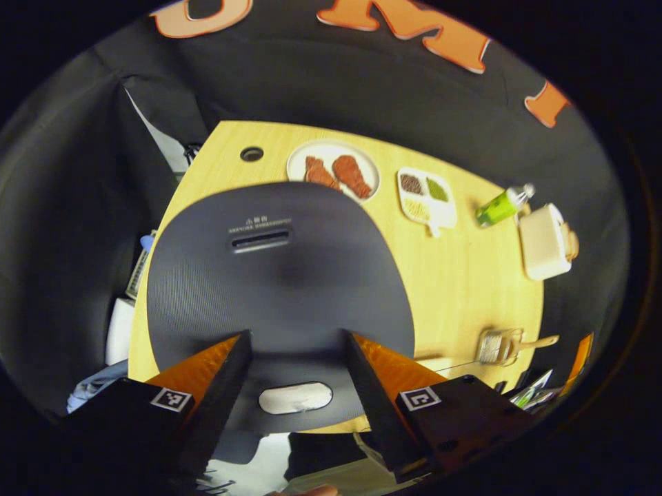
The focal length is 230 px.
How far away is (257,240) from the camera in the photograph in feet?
0.621

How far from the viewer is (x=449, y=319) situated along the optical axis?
398mm

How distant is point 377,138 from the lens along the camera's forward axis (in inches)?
22.44

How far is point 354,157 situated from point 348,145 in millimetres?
43

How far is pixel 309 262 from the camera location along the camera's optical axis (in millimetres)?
188

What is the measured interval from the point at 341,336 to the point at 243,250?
0.391 ft

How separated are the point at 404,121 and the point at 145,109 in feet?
3.049

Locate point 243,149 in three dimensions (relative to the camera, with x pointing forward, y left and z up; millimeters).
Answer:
(465, 204, 280)

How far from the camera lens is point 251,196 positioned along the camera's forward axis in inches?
8.18

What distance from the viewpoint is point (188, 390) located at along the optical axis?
6.6cm

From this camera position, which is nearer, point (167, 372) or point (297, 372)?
point (167, 372)

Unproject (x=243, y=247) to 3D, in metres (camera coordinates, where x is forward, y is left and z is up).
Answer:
(0.184, 0.077, 0.001)

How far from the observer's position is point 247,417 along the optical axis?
124 mm

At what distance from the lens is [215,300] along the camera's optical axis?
0.160 meters

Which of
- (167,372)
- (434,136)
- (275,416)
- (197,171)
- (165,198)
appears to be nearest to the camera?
(167,372)

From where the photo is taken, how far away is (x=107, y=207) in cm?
48.6

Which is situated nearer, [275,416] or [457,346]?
[275,416]

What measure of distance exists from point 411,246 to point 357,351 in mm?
353

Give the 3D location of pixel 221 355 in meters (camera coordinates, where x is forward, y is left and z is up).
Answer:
(0.112, 0.067, -0.079)

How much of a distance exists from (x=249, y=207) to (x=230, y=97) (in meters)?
0.595

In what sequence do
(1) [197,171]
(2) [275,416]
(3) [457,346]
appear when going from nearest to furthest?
(2) [275,416] < (3) [457,346] < (1) [197,171]

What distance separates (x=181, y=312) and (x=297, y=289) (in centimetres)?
10.5
